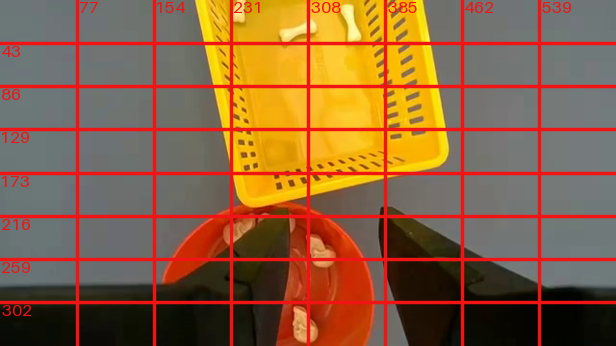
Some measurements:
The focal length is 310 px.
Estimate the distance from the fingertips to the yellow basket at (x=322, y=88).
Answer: Roughly 12.8 centimetres.
